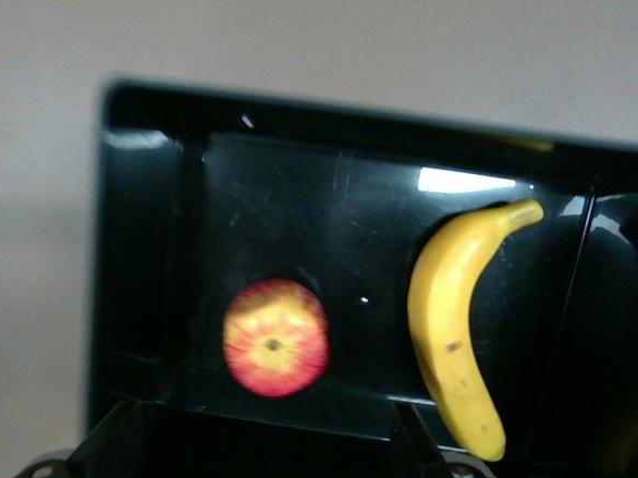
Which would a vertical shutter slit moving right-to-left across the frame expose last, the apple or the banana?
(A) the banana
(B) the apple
(B)
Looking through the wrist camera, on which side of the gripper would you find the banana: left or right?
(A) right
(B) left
(A)
